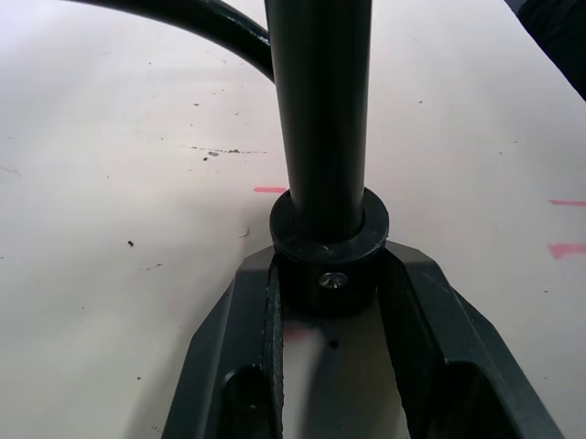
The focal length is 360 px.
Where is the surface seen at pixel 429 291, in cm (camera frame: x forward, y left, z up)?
(6.8, -2.6, -1.4)

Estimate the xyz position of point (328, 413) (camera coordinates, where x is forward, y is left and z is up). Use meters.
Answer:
(0.081, -0.008, -0.044)

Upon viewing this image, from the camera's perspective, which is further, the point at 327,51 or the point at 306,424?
the point at 306,424

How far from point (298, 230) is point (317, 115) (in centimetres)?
2.9

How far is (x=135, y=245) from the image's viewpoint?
11.1 centimetres

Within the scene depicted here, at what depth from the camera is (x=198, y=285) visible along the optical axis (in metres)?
0.10

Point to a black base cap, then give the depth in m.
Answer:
[328,262], 0.077 m

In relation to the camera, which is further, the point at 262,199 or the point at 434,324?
the point at 262,199

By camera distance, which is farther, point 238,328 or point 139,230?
point 139,230

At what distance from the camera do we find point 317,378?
0.284 feet

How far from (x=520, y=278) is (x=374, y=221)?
5.3cm

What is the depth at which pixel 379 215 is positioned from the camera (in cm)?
8.5

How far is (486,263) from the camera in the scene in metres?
0.11

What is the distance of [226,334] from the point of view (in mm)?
63

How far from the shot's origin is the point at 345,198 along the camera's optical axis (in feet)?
0.24

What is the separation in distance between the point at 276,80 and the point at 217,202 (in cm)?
6.4

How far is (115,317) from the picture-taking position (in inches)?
3.78
